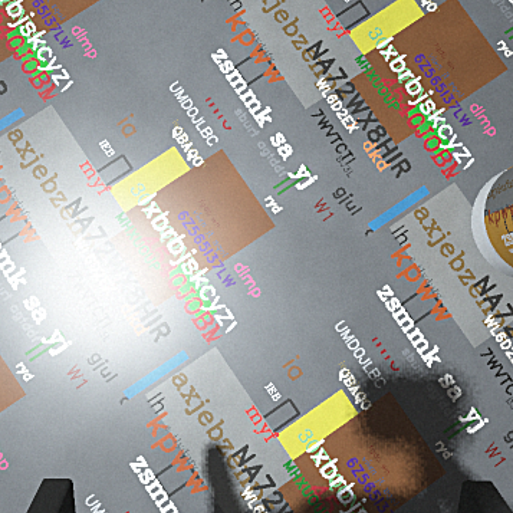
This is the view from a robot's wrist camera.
Depth aside, aligning with the surface at [414, 19] needs a move of 3.7 in to the right and 5.6 in up.
For the fingertips to be even with the surface at [414, 19], the arm must advance 8.9 in.
